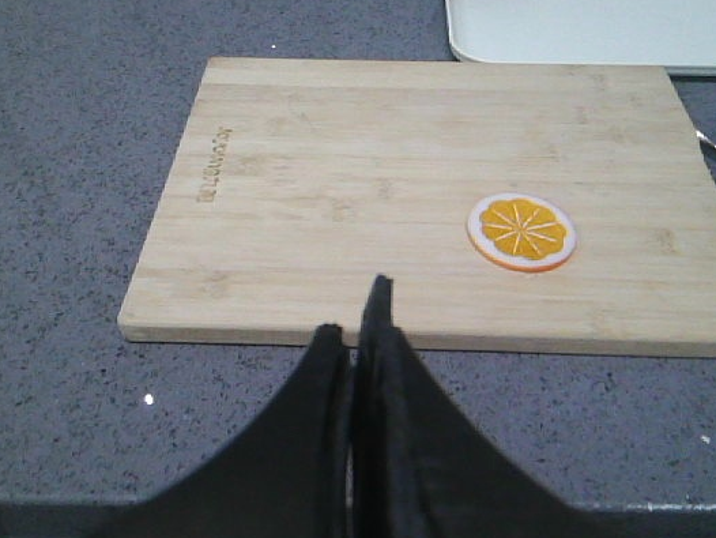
Question: What's the spatial distance between the spot at pixel (63, 316) and the spot at pixel (59, 285), in centimeters? Format: JSON
Answer: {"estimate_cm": 2.3}

Question: What's the z-distance of the spot at pixel (708, 254) from the camera, in centimeters? Format: JSON
Answer: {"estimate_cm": 35.5}

Question: What's the as-the-crow-flies distance from the spot at pixel (154, 256) to the spot at pixel (413, 367), in centimeters? Format: JSON
Answer: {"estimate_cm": 28.0}

